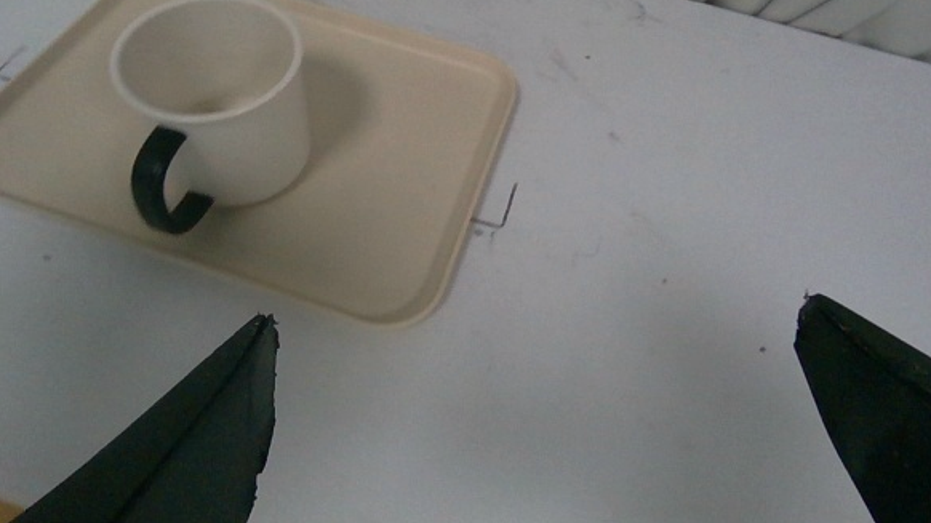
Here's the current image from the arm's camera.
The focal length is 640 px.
gripper pushed 4.9 inches where it points... still short of the mug?
Options: Yes | No
Yes
How far left or right of the fingertips is the mug?
Options: 6.2 inches left | 6.2 inches right
6.2 inches left
